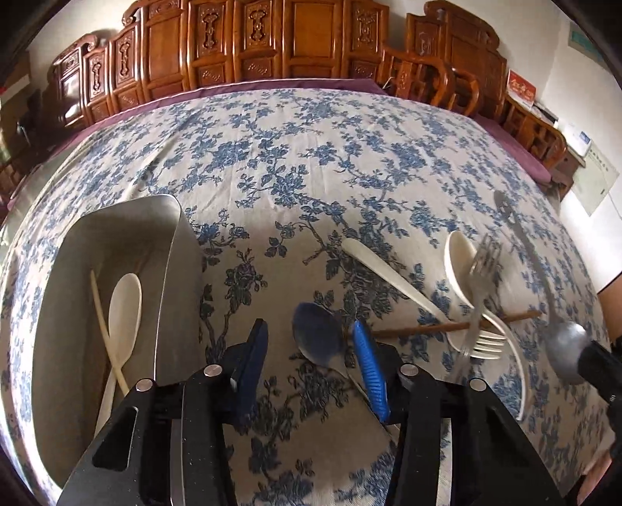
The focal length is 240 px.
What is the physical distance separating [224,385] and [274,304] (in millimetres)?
90

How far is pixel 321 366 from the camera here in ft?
0.455

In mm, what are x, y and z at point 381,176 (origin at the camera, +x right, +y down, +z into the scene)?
(78, -97, 245)

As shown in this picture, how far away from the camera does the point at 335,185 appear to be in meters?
0.230

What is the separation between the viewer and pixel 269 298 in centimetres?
16.2

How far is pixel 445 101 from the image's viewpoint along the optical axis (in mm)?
495

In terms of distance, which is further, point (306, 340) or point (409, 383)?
point (306, 340)

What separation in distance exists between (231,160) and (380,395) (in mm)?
268

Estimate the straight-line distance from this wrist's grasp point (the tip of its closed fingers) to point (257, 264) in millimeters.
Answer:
70

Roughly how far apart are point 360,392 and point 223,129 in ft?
1.183

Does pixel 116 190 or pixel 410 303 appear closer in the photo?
pixel 410 303

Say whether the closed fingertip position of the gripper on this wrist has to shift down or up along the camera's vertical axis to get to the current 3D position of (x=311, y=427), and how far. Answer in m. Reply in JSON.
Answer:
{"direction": "down", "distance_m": 0.061}

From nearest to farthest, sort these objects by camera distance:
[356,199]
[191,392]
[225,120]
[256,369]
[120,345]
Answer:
[191,392] → [256,369] → [120,345] → [356,199] → [225,120]

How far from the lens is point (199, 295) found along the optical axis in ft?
0.510

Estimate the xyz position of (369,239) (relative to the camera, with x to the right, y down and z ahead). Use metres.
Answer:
(0.049, -0.021, 0.195)

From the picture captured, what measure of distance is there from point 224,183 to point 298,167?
0.080 m

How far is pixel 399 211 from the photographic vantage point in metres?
0.215

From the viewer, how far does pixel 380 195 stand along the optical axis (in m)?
0.227

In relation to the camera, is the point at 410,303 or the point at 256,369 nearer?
the point at 256,369

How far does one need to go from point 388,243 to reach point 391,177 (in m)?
0.098

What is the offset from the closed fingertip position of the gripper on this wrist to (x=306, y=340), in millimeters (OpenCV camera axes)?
(-2, 9, 4)

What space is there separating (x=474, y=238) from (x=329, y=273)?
16.4 cm

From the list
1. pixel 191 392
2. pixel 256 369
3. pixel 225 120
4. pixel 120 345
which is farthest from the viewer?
pixel 225 120

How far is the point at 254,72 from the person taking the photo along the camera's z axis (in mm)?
806

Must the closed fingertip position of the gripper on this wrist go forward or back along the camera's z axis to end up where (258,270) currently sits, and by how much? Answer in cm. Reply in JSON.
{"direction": "forward", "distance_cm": 4.3}

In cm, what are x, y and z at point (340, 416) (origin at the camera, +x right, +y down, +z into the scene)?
(1.8, 9.1, 12.2)

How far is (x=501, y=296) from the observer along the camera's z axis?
171 mm
